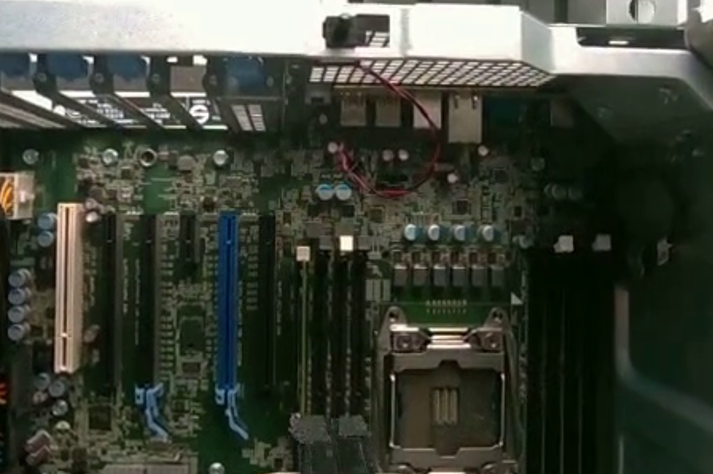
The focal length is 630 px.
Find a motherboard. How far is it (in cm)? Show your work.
Pixel: (228, 312)
Opposite edges: (12, 338), (525, 310)
Size in pixels = sqrt((525 - 12)**2 + (338 - 310)**2) = 514 px
True size ~ 27.1 cm
Distance from the camera = focal length * true size / size in pixels = 630 * 27.1 / 514 = 33.2 cm
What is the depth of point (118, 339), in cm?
32.5
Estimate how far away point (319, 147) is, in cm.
33.6
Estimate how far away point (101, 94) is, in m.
0.23
